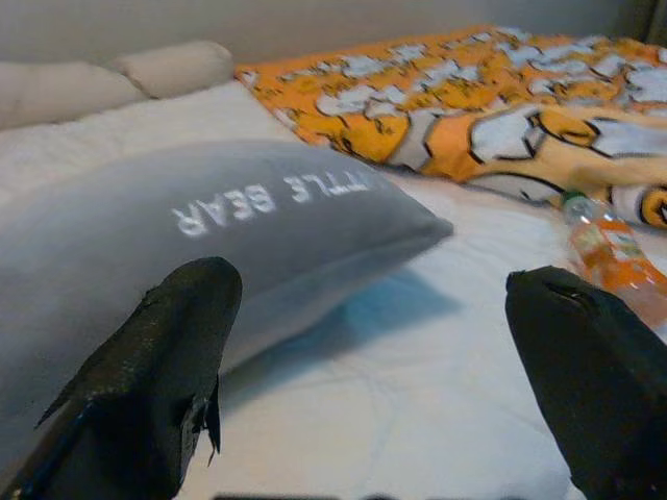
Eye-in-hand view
- estimated depth of the spot at pixel [98, 327] (millimeters): 236
- estimated depth of the spot at pixel [292, 246] (millimeters): 285
- Euclidean the spot at pixel [622, 83]–the spot at pixel [98, 327] (millimeters): 941
